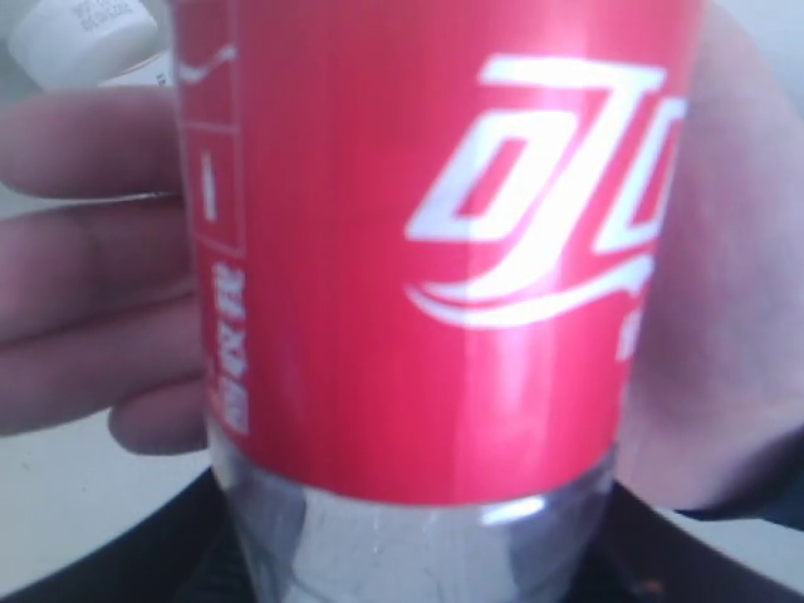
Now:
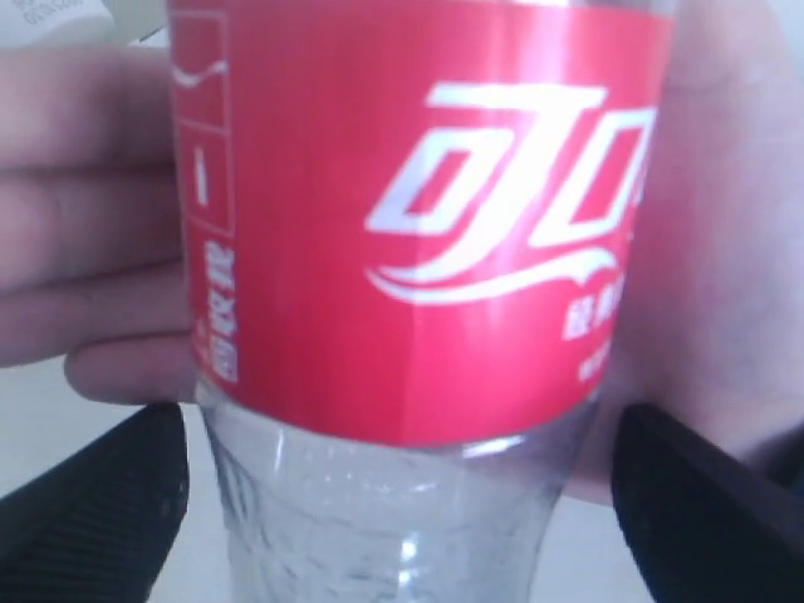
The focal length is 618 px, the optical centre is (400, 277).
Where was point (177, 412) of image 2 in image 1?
on the gripper
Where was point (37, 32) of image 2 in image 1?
[91, 36]
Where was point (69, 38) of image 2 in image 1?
[119, 42]
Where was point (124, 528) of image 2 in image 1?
on the gripper
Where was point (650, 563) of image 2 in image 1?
on the gripper
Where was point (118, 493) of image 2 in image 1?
on the gripper
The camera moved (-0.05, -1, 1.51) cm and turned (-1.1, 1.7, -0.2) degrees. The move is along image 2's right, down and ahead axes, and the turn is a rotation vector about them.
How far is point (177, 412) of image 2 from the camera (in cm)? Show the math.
Match in image 1: it moves with the camera, so can't triangulate
Estimated depth ≈ 11.0 cm
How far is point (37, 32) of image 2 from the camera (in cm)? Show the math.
Match in image 1: (91, 36)
Lens distortion: small
Corrected for the turn = (91, 36) rotated by (1.1, -1.7, 0.2) degrees = (66, 17)
Parallax in x = 66 - 37 = 29 px
Pixels from centre = 66 - 400 = -334 px
Depth = (focal length × move right - pixels from centre × move ahead) / parallax = (618 × (-0.05) - (-334) × 1.51) / 29 = (-30.9 - (-504.34)) / 29 = 473.44 / 29 = 16.3 cm
